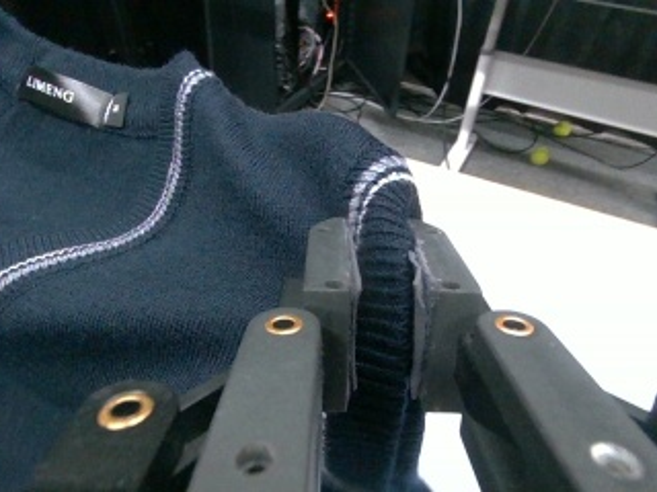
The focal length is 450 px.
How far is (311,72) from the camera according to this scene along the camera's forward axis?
1854mm

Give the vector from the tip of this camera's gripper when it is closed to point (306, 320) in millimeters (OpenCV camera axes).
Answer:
(-15, 6, -37)

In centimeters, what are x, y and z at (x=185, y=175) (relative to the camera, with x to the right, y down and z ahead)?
(-5.6, -2.8, 17.6)

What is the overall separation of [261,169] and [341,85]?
195.3 cm

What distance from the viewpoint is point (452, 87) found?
5.443 ft

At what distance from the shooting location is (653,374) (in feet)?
0.84

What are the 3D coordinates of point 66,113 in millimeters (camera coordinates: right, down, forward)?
(-121, -62, 208)

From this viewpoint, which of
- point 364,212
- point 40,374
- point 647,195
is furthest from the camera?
point 647,195

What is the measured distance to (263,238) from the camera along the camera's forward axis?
158mm

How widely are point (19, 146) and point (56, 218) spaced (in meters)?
0.06

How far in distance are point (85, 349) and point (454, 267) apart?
0.12 meters

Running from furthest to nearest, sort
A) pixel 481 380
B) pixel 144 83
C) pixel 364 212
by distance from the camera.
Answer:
1. pixel 144 83
2. pixel 364 212
3. pixel 481 380

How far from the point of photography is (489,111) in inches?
72.65

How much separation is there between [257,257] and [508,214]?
29.8 cm

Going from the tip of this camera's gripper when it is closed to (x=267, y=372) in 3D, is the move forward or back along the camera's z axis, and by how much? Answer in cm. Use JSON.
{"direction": "back", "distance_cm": 5.0}

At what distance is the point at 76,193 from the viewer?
0.642 feet

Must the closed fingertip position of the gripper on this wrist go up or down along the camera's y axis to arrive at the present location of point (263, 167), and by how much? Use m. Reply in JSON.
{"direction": "up", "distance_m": 0.034}

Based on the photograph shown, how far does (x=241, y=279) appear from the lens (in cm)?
15.5

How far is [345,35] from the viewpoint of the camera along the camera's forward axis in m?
1.86

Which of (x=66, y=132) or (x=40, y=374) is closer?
(x=40, y=374)

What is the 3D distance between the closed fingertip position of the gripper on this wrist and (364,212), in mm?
15

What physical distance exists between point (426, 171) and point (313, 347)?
1.291ft

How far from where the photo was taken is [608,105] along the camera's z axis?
135.7 cm

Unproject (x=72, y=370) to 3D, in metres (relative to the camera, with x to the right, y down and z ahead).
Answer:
(-0.084, 0.041, 0.148)

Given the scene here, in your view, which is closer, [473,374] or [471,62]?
[473,374]

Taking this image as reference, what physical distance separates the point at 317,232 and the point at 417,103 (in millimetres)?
1843

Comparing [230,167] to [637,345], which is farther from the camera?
[637,345]
